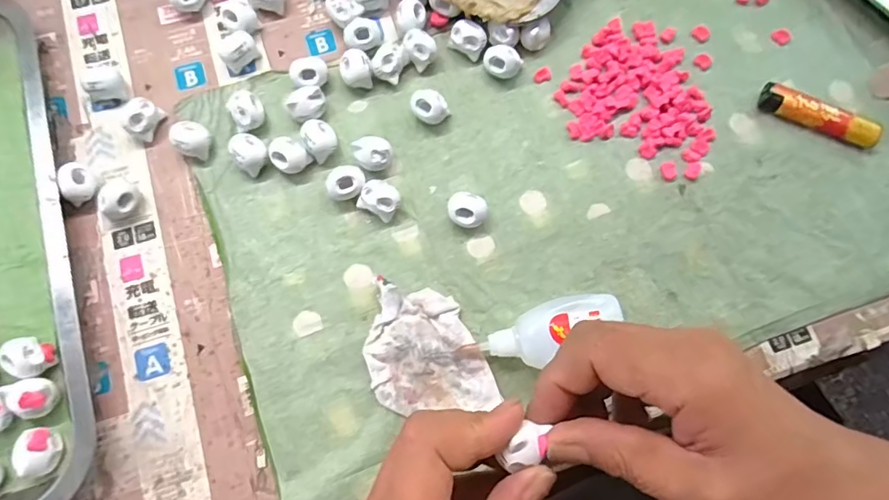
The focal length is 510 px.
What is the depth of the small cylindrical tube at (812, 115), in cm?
35.0
